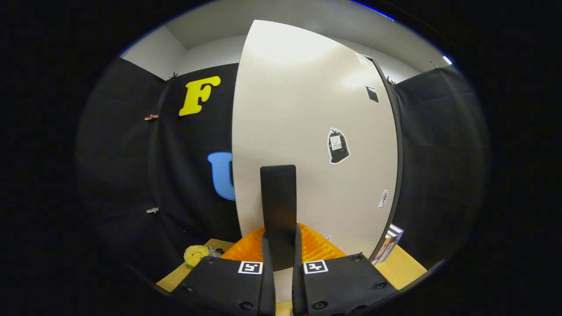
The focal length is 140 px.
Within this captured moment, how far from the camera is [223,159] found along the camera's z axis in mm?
619

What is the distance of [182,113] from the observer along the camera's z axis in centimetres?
61.6

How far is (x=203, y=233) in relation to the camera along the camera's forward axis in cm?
62.8

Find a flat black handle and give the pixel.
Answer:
[278, 199]

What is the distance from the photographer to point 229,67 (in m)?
0.635

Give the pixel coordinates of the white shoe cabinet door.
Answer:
[307,131]

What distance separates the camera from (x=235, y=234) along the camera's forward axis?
0.651 m

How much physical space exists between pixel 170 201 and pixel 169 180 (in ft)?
0.494

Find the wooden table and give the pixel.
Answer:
(403, 267)

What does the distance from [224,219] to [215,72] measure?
3.265 feet

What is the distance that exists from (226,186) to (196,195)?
8.29 inches

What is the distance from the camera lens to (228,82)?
0.641m

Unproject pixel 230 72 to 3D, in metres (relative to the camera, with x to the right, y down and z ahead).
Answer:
(-0.327, -0.599, 0.637)

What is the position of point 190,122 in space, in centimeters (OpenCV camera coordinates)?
(-51.7, -23.2, 62.4)

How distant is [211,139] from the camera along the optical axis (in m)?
0.638

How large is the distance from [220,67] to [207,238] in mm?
1222

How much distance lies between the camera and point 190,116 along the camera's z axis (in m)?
0.622

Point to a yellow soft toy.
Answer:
[195,254]
